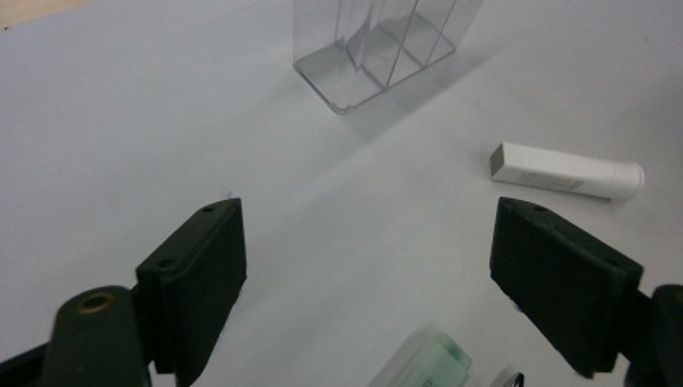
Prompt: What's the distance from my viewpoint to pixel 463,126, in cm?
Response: 25.2 centimetres

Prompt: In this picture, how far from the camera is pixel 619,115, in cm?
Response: 27.8 centimetres

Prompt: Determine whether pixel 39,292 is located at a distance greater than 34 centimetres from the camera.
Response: no

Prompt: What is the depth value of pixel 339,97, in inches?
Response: 9.2 inches

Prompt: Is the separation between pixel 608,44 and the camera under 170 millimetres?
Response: no

